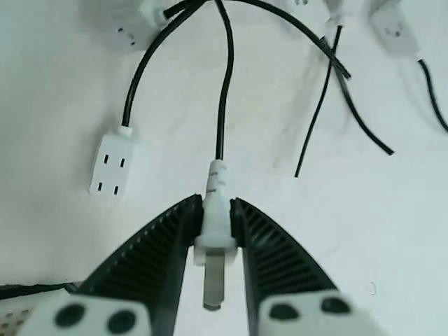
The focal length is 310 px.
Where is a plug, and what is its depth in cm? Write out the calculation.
Pixel: (115, 150)
Opposite edges: (106, 195), (120, 126)
Apparent size = √((120 - 106)² + (195 - 126)²) = 70 px
Physical size ≈ 5.7 cm
Depth = focal length × physical size / apparent size = 310 × 5.7 / 70 = 25.2 cm
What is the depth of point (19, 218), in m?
0.243
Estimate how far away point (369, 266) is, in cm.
32.3
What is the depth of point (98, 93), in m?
0.242
